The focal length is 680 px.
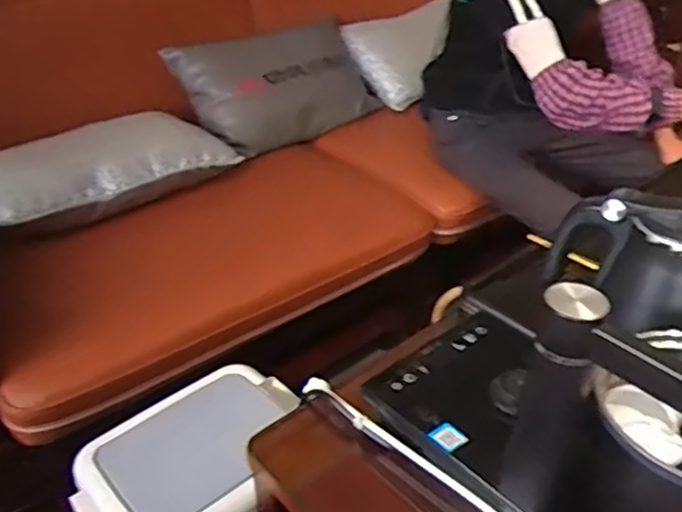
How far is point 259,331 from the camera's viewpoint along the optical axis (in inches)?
45.07

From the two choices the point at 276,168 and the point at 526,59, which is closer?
the point at 526,59

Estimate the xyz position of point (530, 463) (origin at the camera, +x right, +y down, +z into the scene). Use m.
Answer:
(0.167, 0.183, 0.598)

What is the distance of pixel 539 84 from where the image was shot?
4.020 feet

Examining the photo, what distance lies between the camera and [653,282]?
691 millimetres

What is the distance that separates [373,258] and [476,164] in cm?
31.8

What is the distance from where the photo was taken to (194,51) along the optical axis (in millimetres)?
1404

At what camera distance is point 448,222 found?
1393mm

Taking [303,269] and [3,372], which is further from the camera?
[303,269]

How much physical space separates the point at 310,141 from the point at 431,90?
289mm

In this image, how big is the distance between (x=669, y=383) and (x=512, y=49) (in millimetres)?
900

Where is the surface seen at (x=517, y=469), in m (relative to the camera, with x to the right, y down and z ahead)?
(0.157, 0.190, 0.606)

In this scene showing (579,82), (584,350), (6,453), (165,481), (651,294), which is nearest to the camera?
(584,350)

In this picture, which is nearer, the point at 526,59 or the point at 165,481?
the point at 165,481

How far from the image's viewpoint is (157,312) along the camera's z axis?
101.8 cm

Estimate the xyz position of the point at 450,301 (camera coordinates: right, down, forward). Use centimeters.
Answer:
(15.2, 6.3, 94.6)

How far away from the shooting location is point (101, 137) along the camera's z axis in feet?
3.870

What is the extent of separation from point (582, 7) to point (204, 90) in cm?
78.6

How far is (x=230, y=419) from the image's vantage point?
91.6cm

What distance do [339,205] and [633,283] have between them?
29.64 inches

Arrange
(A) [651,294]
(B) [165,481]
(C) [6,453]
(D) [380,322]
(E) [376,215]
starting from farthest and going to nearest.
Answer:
1. (D) [380,322]
2. (E) [376,215]
3. (C) [6,453]
4. (B) [165,481]
5. (A) [651,294]

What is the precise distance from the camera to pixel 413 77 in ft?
5.588

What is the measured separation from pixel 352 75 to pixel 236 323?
80.0cm
